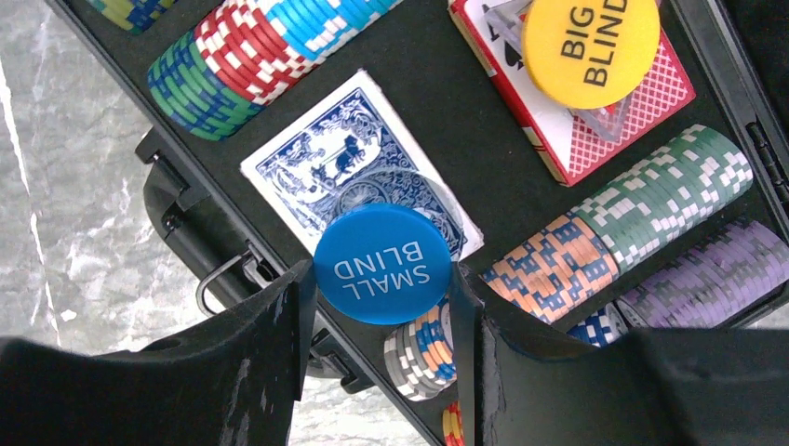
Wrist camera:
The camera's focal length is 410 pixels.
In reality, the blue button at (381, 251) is 4.8 cm wide.
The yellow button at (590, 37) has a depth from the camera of 14.4 cm.
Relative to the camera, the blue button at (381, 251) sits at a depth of 14.0 cm.
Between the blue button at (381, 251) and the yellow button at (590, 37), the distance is 10.7 cm.
